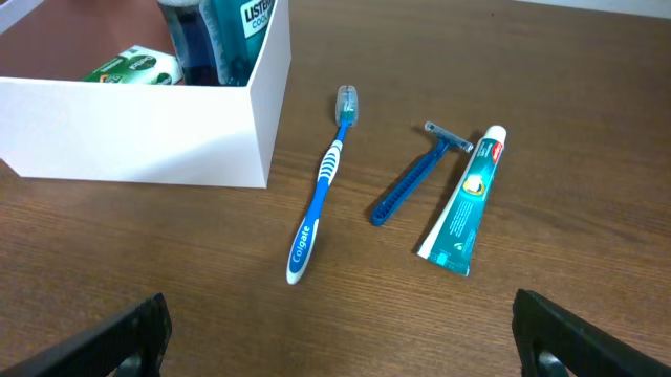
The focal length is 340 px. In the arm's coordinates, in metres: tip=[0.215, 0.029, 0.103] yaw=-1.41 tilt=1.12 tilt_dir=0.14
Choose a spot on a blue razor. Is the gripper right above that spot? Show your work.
Blue razor: at (451, 140)
Going straight down, the gripper lands: below the image
Error right in the image ≈ 0.106 m
Error up in the image ≈ 0.182 m
Image right, in the arm's axes = (cos(yaw), sin(yaw)) = (cos(-1.41), sin(-1.41)) = (0.160, -0.987)
Image up, in the arm's axes = (-sin(yaw), cos(yaw)) = (0.987, 0.160)
Move = error right × image right + error up × image up = 0.106 × (0.160, -0.987) + 0.182 × (0.987, 0.160) = (0.197, -0.076) m
Goal = tip + move = (0.215, 0.029) + (0.197, -0.076) = (0.412, -0.047) m
Distance to move = √(0.197² + (-0.076)²) = 0.211 m
Lined up (within 0.02 m)? 0.211 ≥ 0.02, so no
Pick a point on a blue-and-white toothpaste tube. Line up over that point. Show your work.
Blue-and-white toothpaste tube: at (446, 249)
Going straight down, the gripper lands: below the image
Error right in the image ≈ 0.082 m
Error up in the image ≈ 0.081 m
Image right, in the arm's axes = (cos(yaw), sin(yaw)) = (cos(-1.41), sin(-1.41)) = (0.160, -0.987)
Image up, in the arm's axes = (-sin(yaw), cos(yaw)) = (0.987, 0.160)
Move = error right × image right + error up × image up = 0.082 × (0.160, -0.987) + 0.081 × (0.987, 0.160) = (0.093, -0.068) m
Goal = tip + move = (0.215, 0.029) + (0.093, -0.068) = (0.308, -0.039) m
Distance to move = √(0.093² + (-0.068)²) = 0.115 m
Lined up before the move (within 0.02 m)? 0.115 ≥ 0.02, so no
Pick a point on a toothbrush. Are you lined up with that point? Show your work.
Toothbrush: at (348, 100)
Going straight down, the gripper lands: below the image
Error right in the image ≈ 0.018 m
Error up in the image ≈ 0.222 m
Image right, in the arm's axes = (cos(yaw), sin(yaw)) = (cos(-1.41), sin(-1.41)) = (0.160, -0.987)
Image up, in the arm's axes = (-sin(yaw), cos(yaw)) = (0.987, 0.160)
Move = error right × image right + error up × image up = 0.018 × (0.160, -0.987) + 0.222 × (0.987, 0.160) = (0.222, 0.018) m
Goal = tip + move = (0.215, 0.029) + (0.222, 0.018) = (0.437, 0.047) m
Distance to move = √(0.222² + 0.018²) = 0.223 m
Lined up (within 0.02 m)? 0.223 ≥ 0.02, so no
